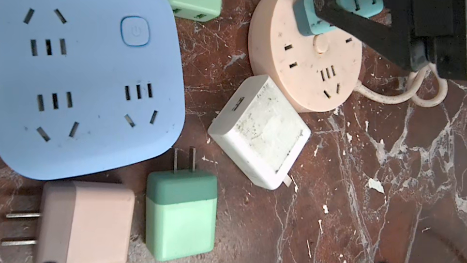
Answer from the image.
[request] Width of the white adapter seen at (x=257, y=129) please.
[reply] 6.3 centimeters
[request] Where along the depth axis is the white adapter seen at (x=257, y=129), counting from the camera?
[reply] 22.1 centimeters
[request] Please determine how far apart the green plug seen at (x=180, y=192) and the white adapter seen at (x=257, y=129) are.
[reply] 6.4 centimeters
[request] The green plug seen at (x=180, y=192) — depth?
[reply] 19.8 centimeters
